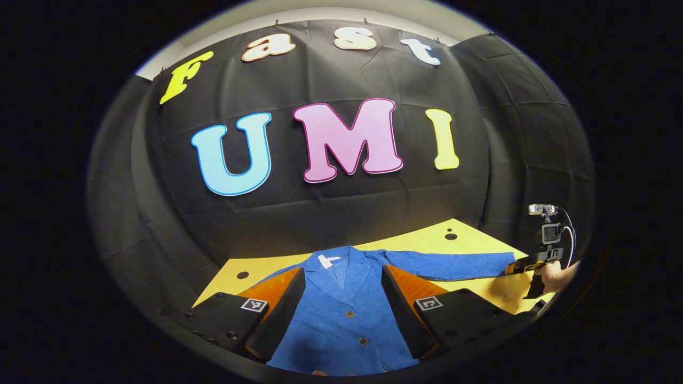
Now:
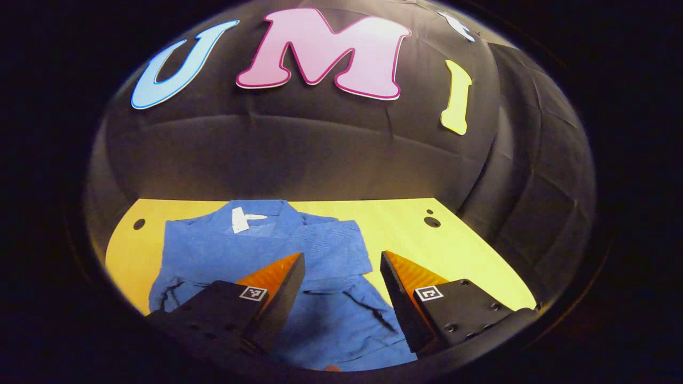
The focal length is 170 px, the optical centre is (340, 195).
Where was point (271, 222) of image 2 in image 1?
[345, 259]
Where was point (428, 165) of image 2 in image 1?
[438, 199]
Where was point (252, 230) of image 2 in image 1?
[335, 266]
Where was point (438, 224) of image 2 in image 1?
[456, 236]
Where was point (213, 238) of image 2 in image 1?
[313, 274]
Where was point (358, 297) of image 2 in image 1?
hidden
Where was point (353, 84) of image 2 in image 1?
[374, 167]
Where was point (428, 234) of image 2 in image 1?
[448, 246]
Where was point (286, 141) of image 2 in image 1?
[344, 210]
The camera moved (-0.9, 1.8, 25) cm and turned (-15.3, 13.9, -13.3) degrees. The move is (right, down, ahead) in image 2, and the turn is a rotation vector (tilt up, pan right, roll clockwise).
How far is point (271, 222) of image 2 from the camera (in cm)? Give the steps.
Match in image 1: (345, 259)
Lens distortion: too large to triangulate
Estimated depth ≈ 35.3 cm
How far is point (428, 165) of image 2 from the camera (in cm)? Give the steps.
Match in image 1: (438, 199)
Lens distortion: too large to triangulate
Estimated depth ≈ 46.8 cm
